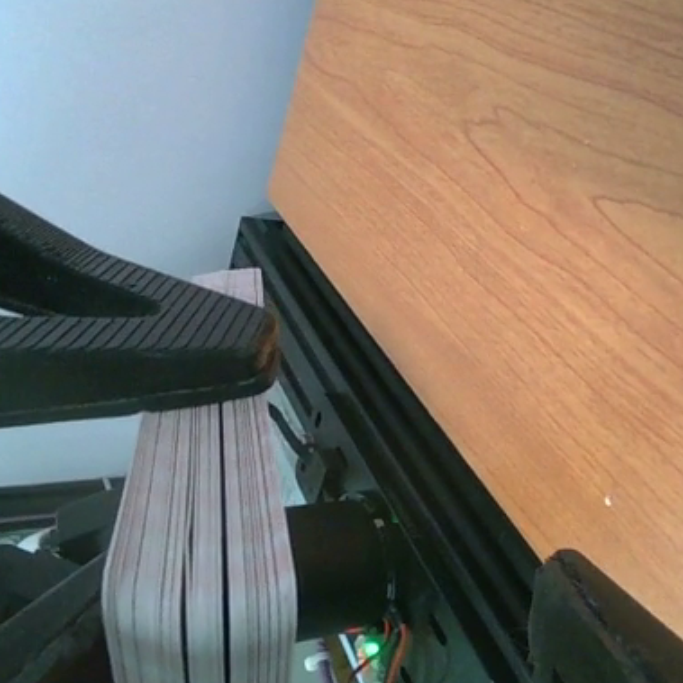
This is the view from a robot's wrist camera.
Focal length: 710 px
(1) Determine whether the deck is positioned to the right of the gripper in the frame.
Solution: no
(2) How far forward until the jaws are level with the black rail? Answer in a sentence.
Solution: It's 0.245 m.
(3) right of the claw: the black rail?
Solution: yes
